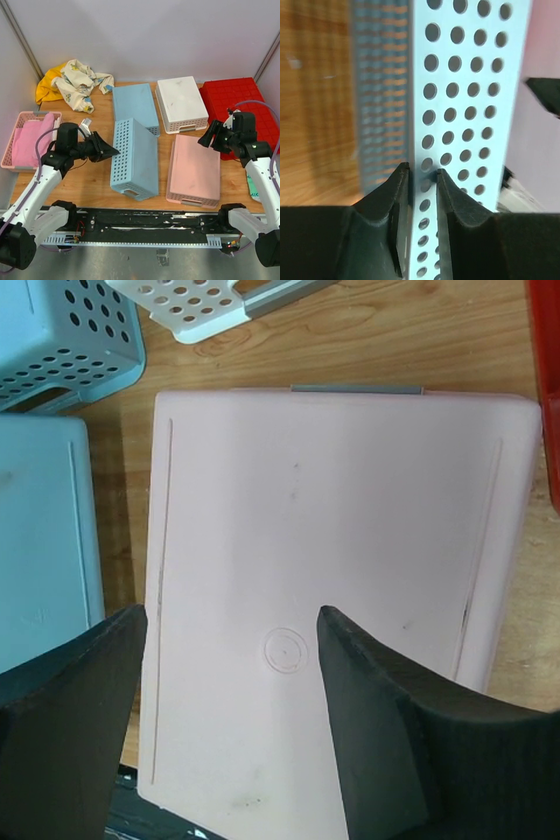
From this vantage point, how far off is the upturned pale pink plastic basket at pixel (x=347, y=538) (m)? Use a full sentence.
The camera sees the upturned pale pink plastic basket at pixel (x=347, y=538) at a depth of 0.221 meters.

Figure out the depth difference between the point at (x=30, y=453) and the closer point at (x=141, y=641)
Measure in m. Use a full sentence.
Depth-wise, the point at (x=30, y=453) exceeds the point at (x=141, y=641) by 0.148 meters.

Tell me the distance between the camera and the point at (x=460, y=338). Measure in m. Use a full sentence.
Looking through the camera, the point at (x=460, y=338) is about 0.264 meters away.

